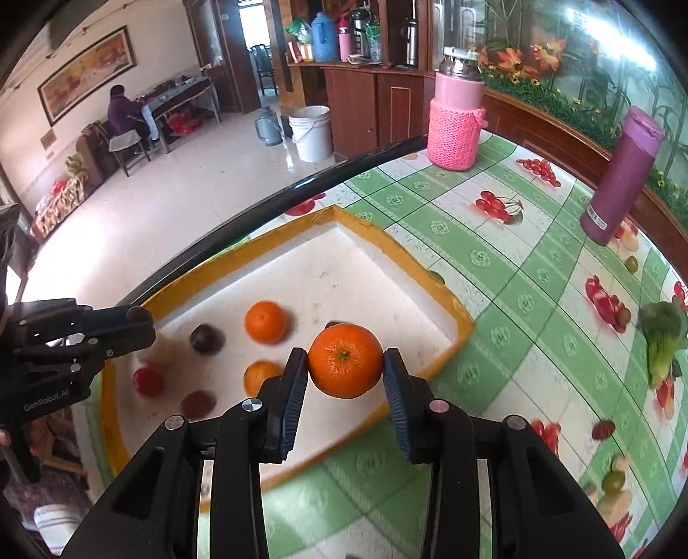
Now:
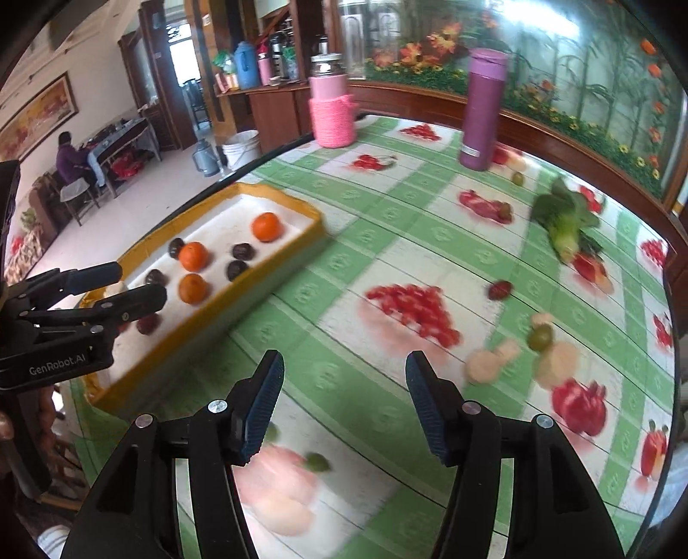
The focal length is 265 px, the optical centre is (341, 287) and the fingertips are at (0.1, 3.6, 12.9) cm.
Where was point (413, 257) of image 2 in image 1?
[544, 379]
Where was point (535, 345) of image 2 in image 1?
[606, 487]
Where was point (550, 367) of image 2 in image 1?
[609, 515]
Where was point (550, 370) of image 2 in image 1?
[608, 518]
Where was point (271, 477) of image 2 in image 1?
out of view
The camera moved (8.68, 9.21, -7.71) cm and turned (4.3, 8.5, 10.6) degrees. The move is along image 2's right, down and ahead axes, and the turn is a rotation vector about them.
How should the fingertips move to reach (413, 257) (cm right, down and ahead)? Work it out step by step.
Match in image 1: (544, 379)
Lens distortion: too large to triangulate
Depth: about 26.4 cm
Right of the camera: about 7.4 cm
Down from the camera: about -3.0 cm
Offset = (right, down, depth) - fingertips = (7.4, -3.0, 26.4) - (0.1, 3.6, 12.9) = (7.3, -6.6, 13.5) cm
If I closed now, would that point be between the fingertips? no
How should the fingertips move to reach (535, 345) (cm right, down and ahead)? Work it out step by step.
Match in image 1: (606, 487)
Lens distortion: too large to triangulate
Depth: about 18.4 cm
Right of the camera: about 17.1 cm
Down from the camera: about 5.1 cm
Offset = (right, down, depth) - fingertips = (17.1, 5.1, 18.4) - (0.1, 3.6, 12.9) = (17.0, 1.5, 5.5) cm
If I closed now, would that point be between the fingertips? no
